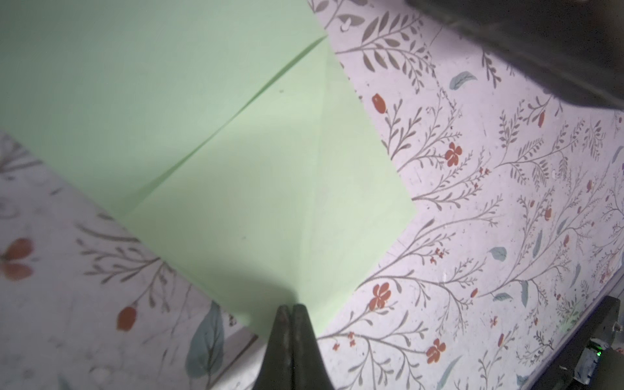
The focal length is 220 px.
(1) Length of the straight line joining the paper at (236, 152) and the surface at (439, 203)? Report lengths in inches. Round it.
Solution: I get 5 in.
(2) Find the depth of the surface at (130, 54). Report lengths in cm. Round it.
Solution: The surface at (130, 54) sits about 7 cm away.
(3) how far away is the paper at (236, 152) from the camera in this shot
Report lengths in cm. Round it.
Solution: 8 cm or so.
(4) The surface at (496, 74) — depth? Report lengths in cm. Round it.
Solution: It's roughly 14 cm from the lens.
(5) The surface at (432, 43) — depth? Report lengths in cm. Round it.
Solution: That's 11 cm.
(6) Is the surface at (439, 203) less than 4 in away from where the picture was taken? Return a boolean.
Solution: false
